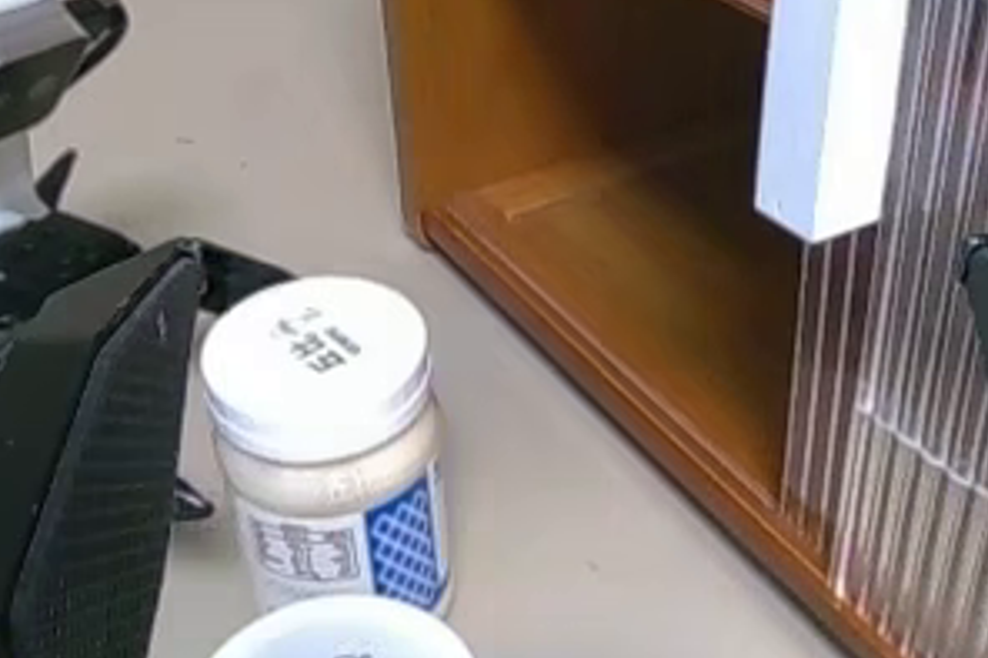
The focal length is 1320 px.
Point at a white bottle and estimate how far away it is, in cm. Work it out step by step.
Location: (318, 385)
Endpoints: (220, 456), (437, 441)
Span in the image = √((437 - 220)² + (456 - 441)²) = 218 px
Physical span ≈ 4.7 cm
Depth = focal length · physical span / span in the image = 1320 · 4.7 / 218 = 28.5 cm
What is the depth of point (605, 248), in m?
0.42
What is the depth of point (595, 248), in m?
0.42
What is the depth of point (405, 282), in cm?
44.3
